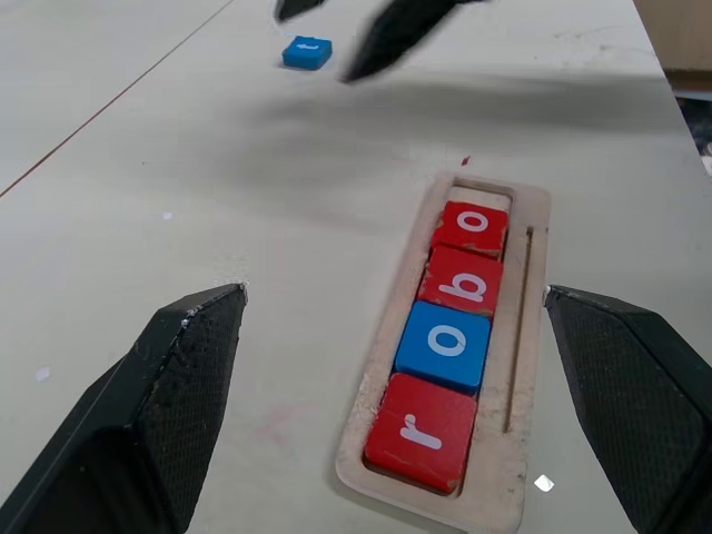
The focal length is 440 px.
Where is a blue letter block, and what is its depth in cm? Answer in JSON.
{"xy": [306, 52], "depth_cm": 33.3}
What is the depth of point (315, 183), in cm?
24.5
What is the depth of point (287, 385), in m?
0.17
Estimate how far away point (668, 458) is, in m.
0.06
